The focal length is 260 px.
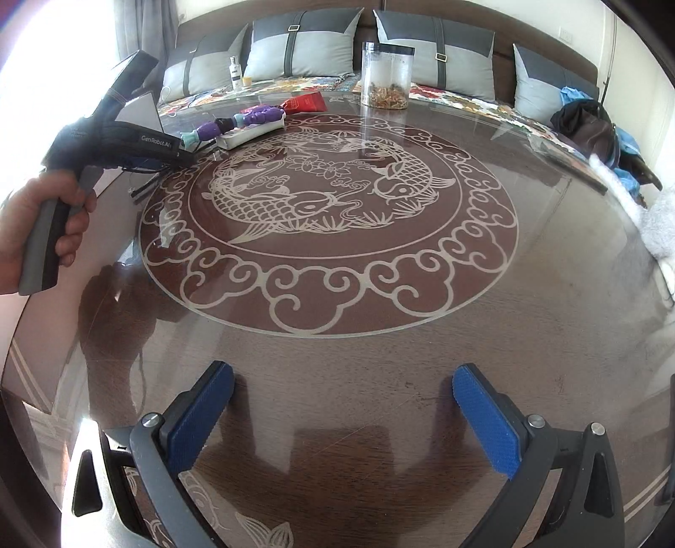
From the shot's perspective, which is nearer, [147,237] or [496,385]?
[496,385]

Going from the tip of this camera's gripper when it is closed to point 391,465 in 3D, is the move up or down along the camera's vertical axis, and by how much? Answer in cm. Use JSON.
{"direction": "down", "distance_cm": 3.8}

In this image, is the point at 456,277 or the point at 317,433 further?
the point at 456,277

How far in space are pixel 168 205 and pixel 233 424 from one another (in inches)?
8.00

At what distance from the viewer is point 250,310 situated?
13.3 centimetres

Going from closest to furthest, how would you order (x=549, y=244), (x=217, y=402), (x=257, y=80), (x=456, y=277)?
1. (x=217, y=402)
2. (x=456, y=277)
3. (x=549, y=244)
4. (x=257, y=80)

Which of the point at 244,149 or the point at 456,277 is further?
the point at 244,149

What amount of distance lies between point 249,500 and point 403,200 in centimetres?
21.3

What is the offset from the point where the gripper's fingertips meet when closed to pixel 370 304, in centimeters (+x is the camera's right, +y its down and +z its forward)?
(1.4, -2.8, 0.6)

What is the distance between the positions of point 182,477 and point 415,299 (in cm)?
15.3

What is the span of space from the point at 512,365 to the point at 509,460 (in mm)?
73

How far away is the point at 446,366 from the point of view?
0.115 m

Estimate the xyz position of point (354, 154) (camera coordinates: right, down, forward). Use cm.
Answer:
(1.2, -13.4, 23.4)

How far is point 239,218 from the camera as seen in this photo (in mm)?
177

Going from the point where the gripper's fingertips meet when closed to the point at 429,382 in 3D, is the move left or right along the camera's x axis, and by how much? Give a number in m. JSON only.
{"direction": "right", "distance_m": 0.040}

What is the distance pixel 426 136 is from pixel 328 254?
0.238 metres

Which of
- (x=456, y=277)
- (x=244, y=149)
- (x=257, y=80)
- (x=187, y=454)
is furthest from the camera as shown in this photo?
(x=257, y=80)

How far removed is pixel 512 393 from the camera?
10.4 cm

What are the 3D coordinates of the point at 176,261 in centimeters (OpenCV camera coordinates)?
(-11.6, -1.9, 15.4)

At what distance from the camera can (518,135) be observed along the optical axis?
0.347 m

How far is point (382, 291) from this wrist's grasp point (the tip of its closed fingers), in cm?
4.3

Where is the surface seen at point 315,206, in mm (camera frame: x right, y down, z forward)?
(-20, -60, 183)

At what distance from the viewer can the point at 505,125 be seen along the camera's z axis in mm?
376

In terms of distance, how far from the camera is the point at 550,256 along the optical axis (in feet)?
0.527

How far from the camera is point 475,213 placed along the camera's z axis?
0.184 m

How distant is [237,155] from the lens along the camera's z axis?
242 mm

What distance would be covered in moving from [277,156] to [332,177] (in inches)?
2.97
